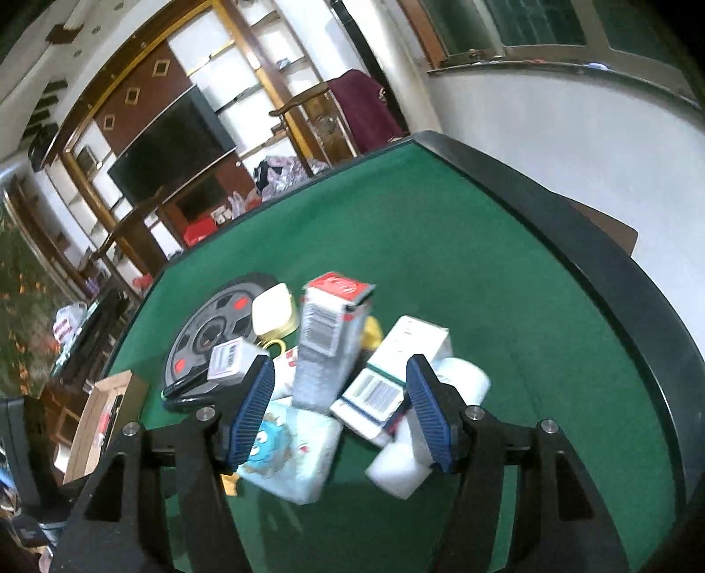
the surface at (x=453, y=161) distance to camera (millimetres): 374
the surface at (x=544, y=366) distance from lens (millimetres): 134
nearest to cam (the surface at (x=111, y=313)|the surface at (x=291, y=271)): surface at (x=291, y=271)
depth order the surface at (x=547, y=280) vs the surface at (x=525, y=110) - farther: surface at (x=525, y=110)
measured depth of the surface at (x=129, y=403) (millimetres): 266
